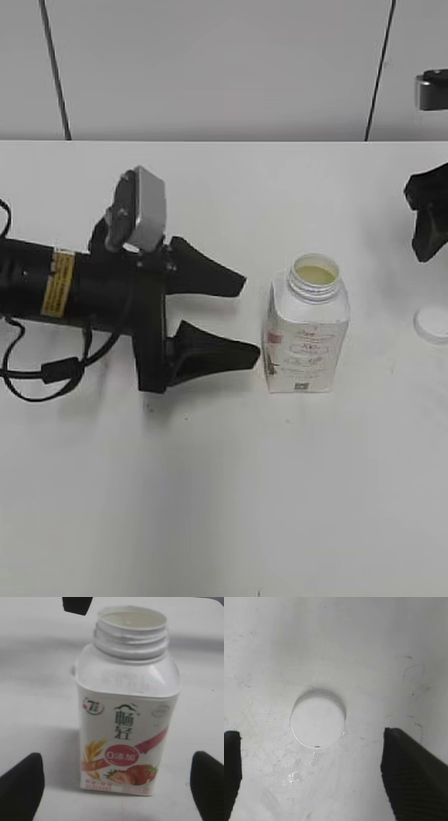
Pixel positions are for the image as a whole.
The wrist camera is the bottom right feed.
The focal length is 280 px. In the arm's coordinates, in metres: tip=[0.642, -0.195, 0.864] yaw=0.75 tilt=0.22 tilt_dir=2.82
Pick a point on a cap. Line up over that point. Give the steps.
Cap: at (317, 722)
Going straight down, the gripper lands at: (322, 701)
Error right in the picture ≈ -0.003 m
Error up in the picture ≈ -0.016 m
Picture right, in the arm's axes = (cos(yaw), sin(yaw)) = (cos(0.75), sin(0.75)) = (0.732, 0.682)
Picture up, in the arm's axes = (-sin(yaw), cos(yaw)) = (-0.682, 0.732)
Move = error right × picture right + error up × picture up = -0.003 × (0.732, 0.682) + (-0.016) × (-0.682, 0.732) = (0.009, -0.014) m
New position = tip + move = (0.642, -0.195) + (0.009, -0.014) = (0.651, -0.209) m
Length of the move = √(0.009² + (-0.014)²) = 0.017 m
Lined up already (within 0.02 m)? 0.017 < 0.02, so yes
